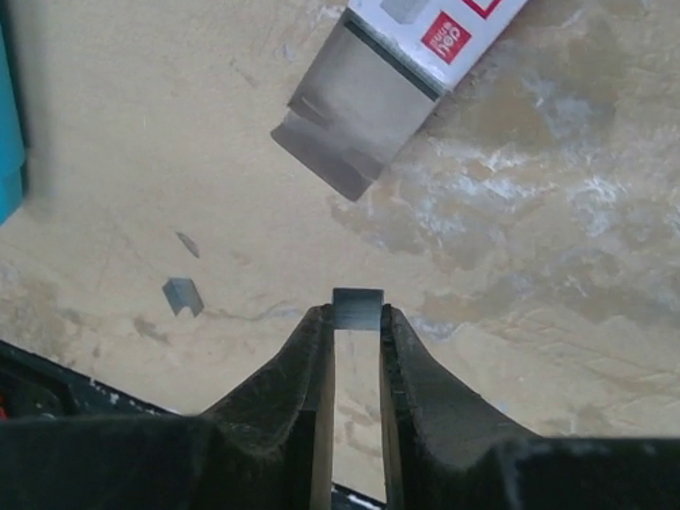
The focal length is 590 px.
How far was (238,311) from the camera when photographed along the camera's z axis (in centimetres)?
27.6

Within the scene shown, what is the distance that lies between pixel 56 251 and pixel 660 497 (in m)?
0.32

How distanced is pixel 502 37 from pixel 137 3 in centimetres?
12.4

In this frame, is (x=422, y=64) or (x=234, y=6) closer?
(x=422, y=64)

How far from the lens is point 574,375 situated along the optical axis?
0.22 meters

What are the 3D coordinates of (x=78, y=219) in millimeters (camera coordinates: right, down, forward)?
(-125, -17, 286)

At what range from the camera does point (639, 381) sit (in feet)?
0.67

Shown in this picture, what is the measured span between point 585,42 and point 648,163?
0.127ft

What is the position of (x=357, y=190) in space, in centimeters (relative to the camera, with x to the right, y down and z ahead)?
(0.6, -2.2, 19.9)

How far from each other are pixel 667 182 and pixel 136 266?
0.23 metres

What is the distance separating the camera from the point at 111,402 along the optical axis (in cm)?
37.8

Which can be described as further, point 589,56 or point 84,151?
point 84,151

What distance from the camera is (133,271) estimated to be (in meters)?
0.29

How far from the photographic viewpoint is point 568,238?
185mm

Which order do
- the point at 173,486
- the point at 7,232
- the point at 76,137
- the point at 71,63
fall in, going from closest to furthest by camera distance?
the point at 173,486, the point at 71,63, the point at 76,137, the point at 7,232

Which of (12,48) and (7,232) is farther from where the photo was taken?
(7,232)

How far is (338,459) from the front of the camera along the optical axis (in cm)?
31.4

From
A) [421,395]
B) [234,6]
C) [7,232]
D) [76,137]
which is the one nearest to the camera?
[421,395]

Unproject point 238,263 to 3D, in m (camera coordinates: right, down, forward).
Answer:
(-0.044, 0.004, 0.257)

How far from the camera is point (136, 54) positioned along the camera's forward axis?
8.43 inches

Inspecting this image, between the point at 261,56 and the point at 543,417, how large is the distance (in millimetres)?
174

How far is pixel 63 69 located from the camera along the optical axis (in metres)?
0.23

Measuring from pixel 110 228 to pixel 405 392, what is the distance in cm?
22.4
